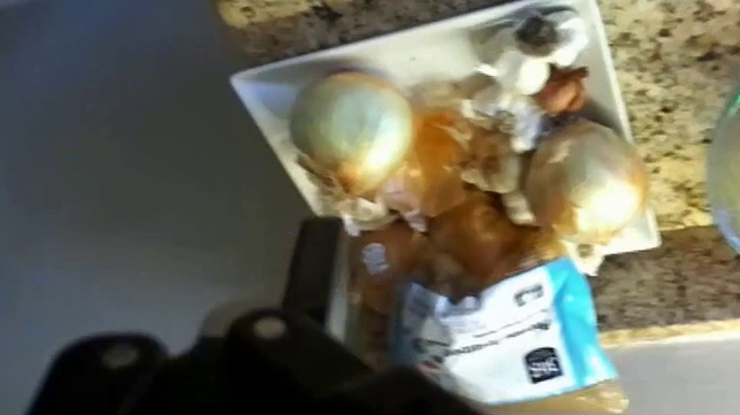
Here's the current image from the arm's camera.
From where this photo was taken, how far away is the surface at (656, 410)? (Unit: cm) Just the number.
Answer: 65.5
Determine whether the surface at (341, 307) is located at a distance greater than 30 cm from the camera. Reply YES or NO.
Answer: NO
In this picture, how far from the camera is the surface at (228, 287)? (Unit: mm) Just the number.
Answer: 903
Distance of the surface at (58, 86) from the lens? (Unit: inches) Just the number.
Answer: 52.2
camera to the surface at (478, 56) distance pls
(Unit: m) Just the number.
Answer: 0.595
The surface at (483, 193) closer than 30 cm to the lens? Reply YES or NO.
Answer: NO
